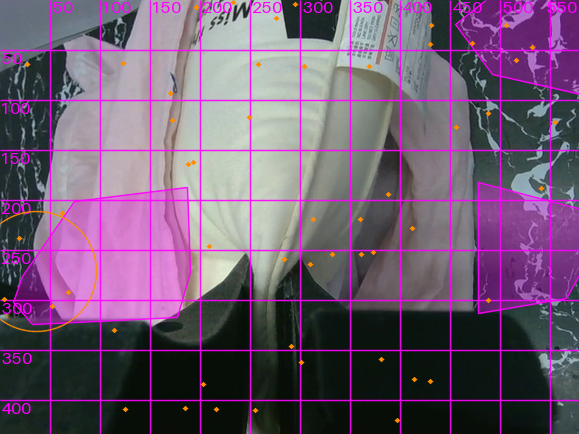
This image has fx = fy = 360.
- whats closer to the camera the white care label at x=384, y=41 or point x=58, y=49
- The white care label at x=384, y=41 is nearer the lens.
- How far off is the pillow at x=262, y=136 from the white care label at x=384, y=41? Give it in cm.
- ~5.9 centimeters
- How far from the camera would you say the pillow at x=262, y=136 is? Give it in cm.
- Around 14.7 centimeters.
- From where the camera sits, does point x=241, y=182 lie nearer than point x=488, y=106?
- yes
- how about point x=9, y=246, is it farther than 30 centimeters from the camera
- yes
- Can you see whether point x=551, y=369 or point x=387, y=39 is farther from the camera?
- Point x=551, y=369 is the more distant one.
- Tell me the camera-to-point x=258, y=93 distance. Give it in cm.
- The camera is 15.5 centimeters from point x=258, y=93.
